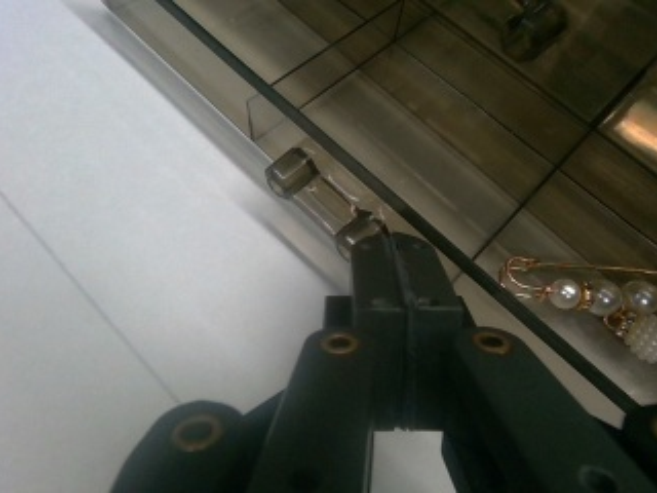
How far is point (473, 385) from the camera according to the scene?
60 mm

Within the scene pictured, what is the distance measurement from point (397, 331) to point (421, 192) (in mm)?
72

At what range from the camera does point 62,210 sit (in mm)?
127

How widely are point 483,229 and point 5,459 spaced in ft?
0.427

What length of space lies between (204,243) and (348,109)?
0.209ft

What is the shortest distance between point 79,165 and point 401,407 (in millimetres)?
115

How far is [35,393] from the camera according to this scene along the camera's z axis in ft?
0.356

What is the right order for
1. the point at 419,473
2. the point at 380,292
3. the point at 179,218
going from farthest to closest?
the point at 179,218 > the point at 419,473 > the point at 380,292

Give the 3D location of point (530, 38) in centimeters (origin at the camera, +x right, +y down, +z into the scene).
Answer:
(4.4, -4.5, 9.4)

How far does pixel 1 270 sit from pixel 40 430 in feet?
0.142

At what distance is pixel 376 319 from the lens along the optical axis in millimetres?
74

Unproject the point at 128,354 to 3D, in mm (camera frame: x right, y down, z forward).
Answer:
(-50, 27, 113)

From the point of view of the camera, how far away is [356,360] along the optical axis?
2.56 inches

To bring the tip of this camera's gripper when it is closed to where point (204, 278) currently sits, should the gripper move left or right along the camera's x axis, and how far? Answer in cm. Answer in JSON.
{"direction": "left", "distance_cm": 4.7}

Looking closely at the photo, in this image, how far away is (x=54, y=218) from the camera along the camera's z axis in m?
0.126

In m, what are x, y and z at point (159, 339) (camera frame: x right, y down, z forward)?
(-0.043, 0.024, 0.115)

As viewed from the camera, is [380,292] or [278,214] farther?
[278,214]

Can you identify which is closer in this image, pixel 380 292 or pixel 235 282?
pixel 380 292

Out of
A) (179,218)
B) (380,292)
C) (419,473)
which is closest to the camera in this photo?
(380,292)

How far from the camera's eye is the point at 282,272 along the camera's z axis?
12.4cm

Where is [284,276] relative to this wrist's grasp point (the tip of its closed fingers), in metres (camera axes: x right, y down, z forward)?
(-0.026, 0.002, 0.012)

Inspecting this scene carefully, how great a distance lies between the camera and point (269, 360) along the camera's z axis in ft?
0.375

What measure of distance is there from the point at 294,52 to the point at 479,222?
0.284 feet

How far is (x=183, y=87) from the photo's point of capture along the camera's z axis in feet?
0.481

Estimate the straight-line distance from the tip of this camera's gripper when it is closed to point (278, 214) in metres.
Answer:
0.037

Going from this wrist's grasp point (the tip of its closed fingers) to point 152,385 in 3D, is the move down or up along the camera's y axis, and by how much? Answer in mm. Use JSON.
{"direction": "down", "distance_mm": 27}

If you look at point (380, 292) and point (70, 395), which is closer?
point (380, 292)
